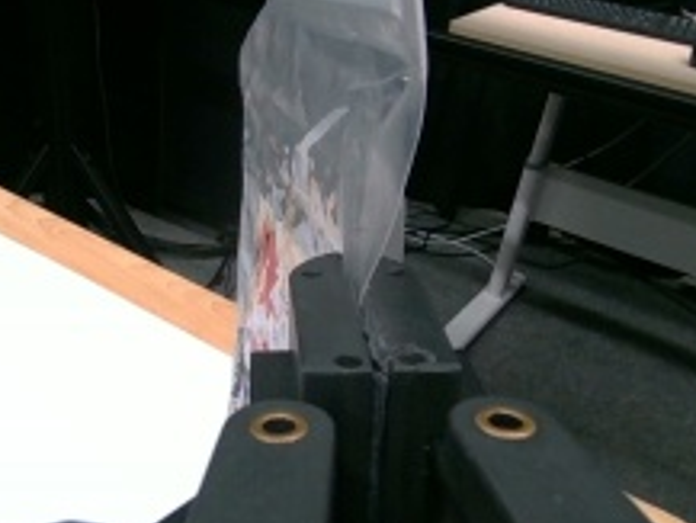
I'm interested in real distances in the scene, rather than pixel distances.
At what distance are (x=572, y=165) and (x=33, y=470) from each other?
1.674 metres

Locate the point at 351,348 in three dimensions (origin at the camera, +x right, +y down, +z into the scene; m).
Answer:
(0.000, 0.010, 0.085)

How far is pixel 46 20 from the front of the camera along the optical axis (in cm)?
139.0

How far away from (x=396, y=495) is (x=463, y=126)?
215.9 cm

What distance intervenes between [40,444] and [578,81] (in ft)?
2.920

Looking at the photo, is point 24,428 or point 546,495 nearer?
point 546,495

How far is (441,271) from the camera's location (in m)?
1.979

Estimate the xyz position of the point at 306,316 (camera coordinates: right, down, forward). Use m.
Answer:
(-0.006, 0.007, 0.092)

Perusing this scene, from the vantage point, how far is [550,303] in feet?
6.227

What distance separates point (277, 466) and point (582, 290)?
6.623 ft

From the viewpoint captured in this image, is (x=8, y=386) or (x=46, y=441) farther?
(x=8, y=386)

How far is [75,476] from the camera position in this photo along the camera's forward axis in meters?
0.388

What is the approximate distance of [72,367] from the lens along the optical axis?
0.463 metres

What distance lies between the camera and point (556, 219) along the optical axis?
5.677 feet

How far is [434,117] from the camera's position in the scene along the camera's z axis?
2.193 metres

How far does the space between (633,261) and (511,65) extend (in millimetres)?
1180

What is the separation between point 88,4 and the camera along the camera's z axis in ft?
4.730

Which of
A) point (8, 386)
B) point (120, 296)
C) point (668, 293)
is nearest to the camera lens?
point (8, 386)

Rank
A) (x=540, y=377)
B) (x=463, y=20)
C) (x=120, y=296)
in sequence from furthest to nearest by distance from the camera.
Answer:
(x=540, y=377), (x=463, y=20), (x=120, y=296)

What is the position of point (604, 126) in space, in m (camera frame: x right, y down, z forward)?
(0.632, -0.335, 1.790)

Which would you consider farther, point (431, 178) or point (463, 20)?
point (431, 178)

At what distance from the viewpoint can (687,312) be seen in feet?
6.451

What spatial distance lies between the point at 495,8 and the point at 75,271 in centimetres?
104.1
